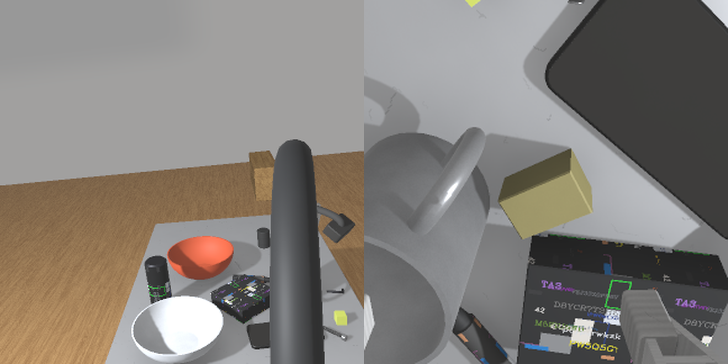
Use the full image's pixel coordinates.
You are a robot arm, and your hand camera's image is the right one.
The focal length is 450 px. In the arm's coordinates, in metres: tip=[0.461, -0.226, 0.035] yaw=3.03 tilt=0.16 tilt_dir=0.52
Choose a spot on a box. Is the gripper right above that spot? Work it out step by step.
Box: at (587, 310)
Spot straight below the gripper: (534, 135)
Gap right in the image ≈ 0.036 m
Gap up in the image ≈ -0.094 m
Image right, in the arm's axes = (cos(yaw), sin(yaw)) = (cos(3.03), sin(3.03)) = (-0.994, 0.111)
Image up, in the arm's axes = (-sin(yaw), cos(yaw)) = (-0.111, -0.994)
Move = gap right × image right + gap up × image up = 0.036 × (-0.994, 0.111) + (-0.094) × (-0.111, -0.994) = (-0.025, 0.097) m
Goal = tip + move = (0.461, -0.226) + (-0.025, 0.097) = (0.436, -0.129) m
Length of the move = √((-0.025)² + 0.097²) = 0.100 m
Lined up (within 0.02 m)? 0.100 ≥ 0.02, so no
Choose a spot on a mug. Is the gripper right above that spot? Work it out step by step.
Mug: at (389, 224)
Spot straight below the gripper: (534, 135)
Gap right in the image ≈ -0.051 m
Gap up in the image ≈ -0.005 m
Image right, in the arm's axes = (cos(yaw), sin(yaw)) = (cos(3.03), sin(3.03)) = (-0.994, 0.111)
Image up, in the arm's axes = (-sin(yaw), cos(yaw)) = (-0.111, -0.994)
Move = gap right × image right + gap up × image up = -0.051 × (-0.994, 0.111) + (-0.005) × (-0.111, -0.994) = (0.051, -0.001) m
Goal = tip + move = (0.461, -0.226) + (0.051, -0.001) = (0.512, -0.227) m
Length of the move = √(0.051² + (-0.001)²) = 0.051 m
Lined up (within 0.02 m)? 0.051 ≥ 0.02, so no
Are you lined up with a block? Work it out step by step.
Block: at (546, 195)
Spot straight below the gripper: (534, 135)
Gap right in the image ≈ 0.008 m
Gap up in the image ≈ -0.021 m
Image right, in the arm's axes = (cos(yaw), sin(yaw)) = (cos(3.03), sin(3.03)) = (-0.994, 0.111)
Image up, in the arm's axes = (-sin(yaw), cos(yaw)) = (-0.111, -0.994)
Move = gap right × image right + gap up × image up = 0.008 × (-0.994, 0.111) + (-0.021) × (-0.111, -0.994) = (-0.006, 0.022) m
Goal = tip + move = (0.461, -0.226) + (-0.006, 0.022) = (0.455, -0.204) m
Length of the move = √((-0.006)² + 0.022²) = 0.023 m
Lined up (within 0.02 m)? 0.023 ≥ 0.02, so no
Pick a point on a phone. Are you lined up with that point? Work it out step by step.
Phone: at (691, 107)
Spot straight below the gripper: (534, 135)
Gap right in the image ≈ 0.077 m
Gap up in the image ≈ 0.021 m
Image right, in the arm's axes = (cos(yaw), sin(yaw)) = (cos(3.03), sin(3.03)) = (-0.994, 0.111)
Image up, in the arm's axes = (-sin(yaw), cos(yaw)) = (-0.111, -0.994)
Move = gap right × image right + gap up × image up = 0.077 × (-0.994, 0.111) + 0.021 × (-0.111, -0.994) = (-0.079, -0.012) m
Goal = tip + move = (0.461, -0.226) + (-0.079, -0.012) = (0.382, -0.238) m
Length of the move = √((-0.079)² + (-0.012)²) = 0.080 m
Lined up (within 0.02 m)? 0.080 ≥ 0.02, so no
